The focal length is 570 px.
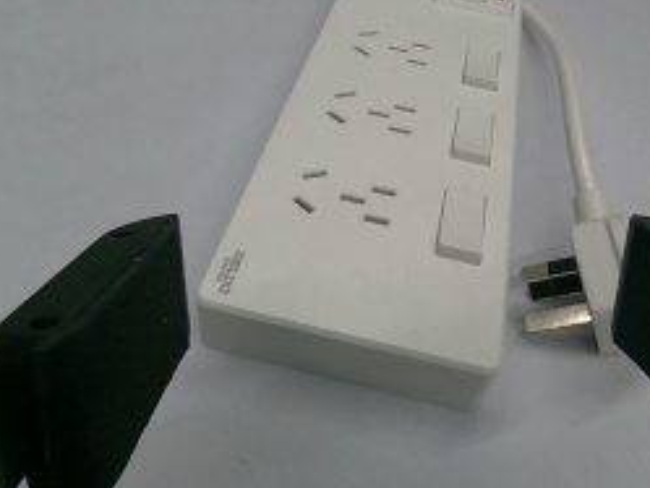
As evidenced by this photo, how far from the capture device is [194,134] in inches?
9.16

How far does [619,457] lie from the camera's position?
0.521 feet

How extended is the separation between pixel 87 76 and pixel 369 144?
0.14 meters

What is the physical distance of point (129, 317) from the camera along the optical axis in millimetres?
83

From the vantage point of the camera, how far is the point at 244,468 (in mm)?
155

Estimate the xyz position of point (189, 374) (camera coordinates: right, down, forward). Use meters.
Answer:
(-0.040, 0.038, 0.170)

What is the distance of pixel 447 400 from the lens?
0.16 m

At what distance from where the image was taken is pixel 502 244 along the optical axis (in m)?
0.17

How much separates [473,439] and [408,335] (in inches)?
1.52

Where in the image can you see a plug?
(570,293)

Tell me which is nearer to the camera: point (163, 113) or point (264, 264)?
point (264, 264)

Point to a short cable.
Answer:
(572, 126)

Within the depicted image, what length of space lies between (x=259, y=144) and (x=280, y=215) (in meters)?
0.06

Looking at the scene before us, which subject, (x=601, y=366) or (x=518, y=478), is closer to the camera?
(x=518, y=478)

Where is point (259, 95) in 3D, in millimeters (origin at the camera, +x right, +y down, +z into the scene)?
(-28, -65, 250)

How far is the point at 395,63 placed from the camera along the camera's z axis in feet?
0.75

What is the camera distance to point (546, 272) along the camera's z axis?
0.18 metres

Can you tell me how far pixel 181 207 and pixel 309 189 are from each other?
5.4cm

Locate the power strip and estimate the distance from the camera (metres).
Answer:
(374, 176), 0.189 metres

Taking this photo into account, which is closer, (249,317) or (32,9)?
(249,317)
